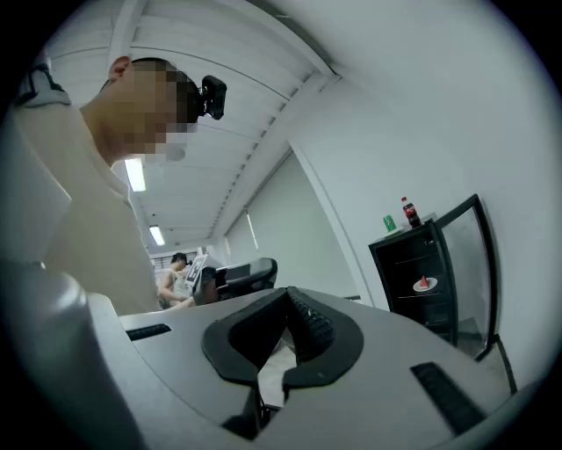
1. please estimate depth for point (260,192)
2.42 meters
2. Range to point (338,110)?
1.07 meters
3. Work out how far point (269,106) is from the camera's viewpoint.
1.44 meters
